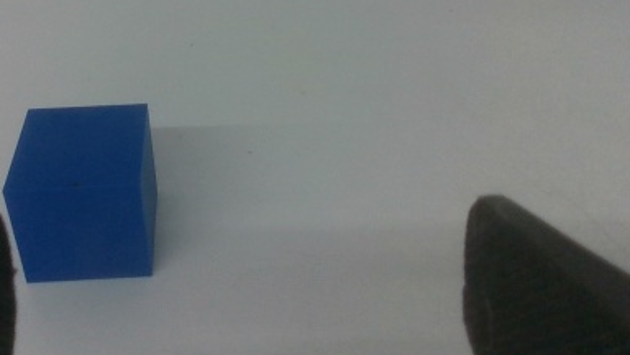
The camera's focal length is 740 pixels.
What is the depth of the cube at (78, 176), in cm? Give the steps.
Actual span ≈ 6.9 cm
Edge pixels: (75, 106), (84, 280)
Span in pixels = √((84 − 75)² + (280 − 106)²) = 174 px
Depth = focal length × actual span / span in pixels = 740 × 6.9 / 174 = 29.3 cm
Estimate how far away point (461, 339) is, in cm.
26.8
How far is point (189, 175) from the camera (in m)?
0.35
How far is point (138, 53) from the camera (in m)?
0.44
